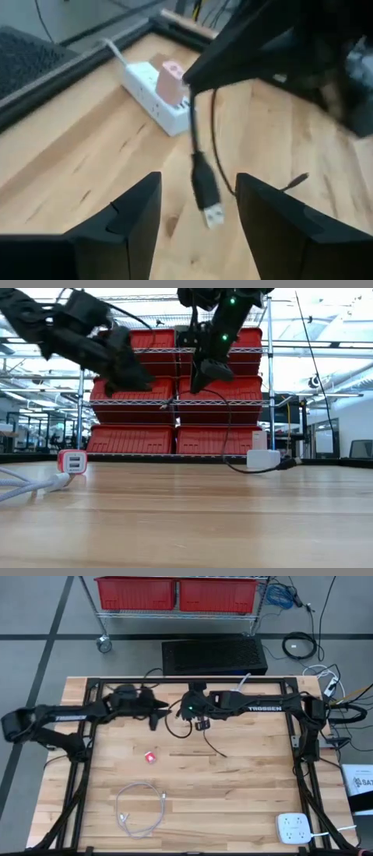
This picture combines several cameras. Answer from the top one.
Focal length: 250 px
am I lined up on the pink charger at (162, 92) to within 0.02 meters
Nope

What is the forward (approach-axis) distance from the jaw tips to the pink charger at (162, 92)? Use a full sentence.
Along the gripper's pointing direction, the pink charger at (162, 92) lies ahead of the fingertips by 26 centimeters.

